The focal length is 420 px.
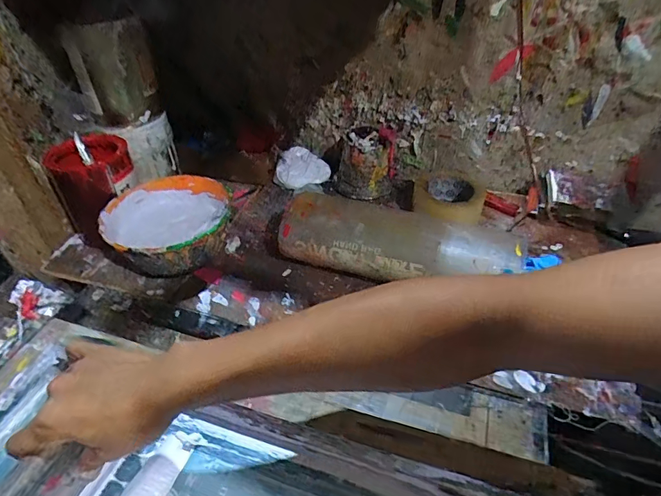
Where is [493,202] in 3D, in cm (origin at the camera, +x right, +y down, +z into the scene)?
(27.1, -7.6, 69.8)

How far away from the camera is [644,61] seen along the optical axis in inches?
22.29

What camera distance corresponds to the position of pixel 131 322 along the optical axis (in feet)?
1.778

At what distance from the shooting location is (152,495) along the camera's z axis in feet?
1.256

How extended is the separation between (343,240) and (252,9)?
1.281 ft

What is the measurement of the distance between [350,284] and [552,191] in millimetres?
364

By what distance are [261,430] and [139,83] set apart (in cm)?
48.9

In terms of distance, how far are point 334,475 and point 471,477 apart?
0.408 ft

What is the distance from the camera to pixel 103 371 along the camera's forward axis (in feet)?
1.032

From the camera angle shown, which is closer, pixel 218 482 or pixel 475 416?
pixel 218 482

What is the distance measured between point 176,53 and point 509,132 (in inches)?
22.73

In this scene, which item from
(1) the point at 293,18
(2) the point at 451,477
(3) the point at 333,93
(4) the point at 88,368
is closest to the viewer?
(4) the point at 88,368

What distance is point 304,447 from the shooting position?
414 millimetres

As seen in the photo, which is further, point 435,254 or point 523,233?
point 523,233

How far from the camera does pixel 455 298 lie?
0.957 feet

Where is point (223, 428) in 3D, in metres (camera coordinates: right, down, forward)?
(-0.109, 0.184, 0.429)

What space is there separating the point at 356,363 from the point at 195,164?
555 millimetres

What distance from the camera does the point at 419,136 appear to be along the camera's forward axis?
72.4cm

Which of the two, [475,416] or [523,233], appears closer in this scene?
[475,416]

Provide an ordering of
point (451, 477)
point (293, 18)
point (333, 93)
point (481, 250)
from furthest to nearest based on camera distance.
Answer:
point (333, 93), point (293, 18), point (481, 250), point (451, 477)

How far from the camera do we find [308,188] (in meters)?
0.741

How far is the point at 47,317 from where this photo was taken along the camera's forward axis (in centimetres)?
48.5

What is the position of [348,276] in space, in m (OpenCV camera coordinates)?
(0.025, 0.040, 0.591)
